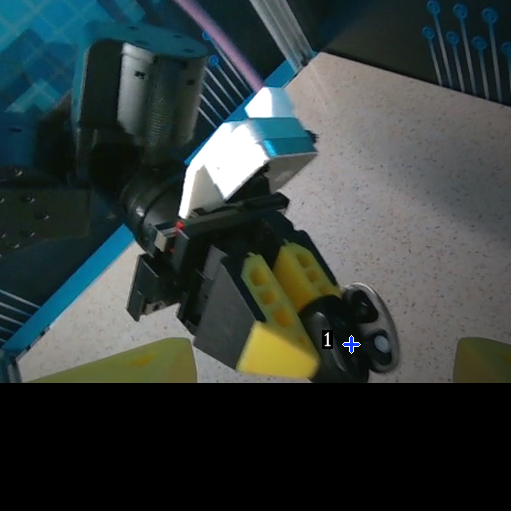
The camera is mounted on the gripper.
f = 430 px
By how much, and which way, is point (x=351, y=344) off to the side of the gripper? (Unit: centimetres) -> Right by 1.5 cm
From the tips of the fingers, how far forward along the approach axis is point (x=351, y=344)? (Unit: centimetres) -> 8.9 cm
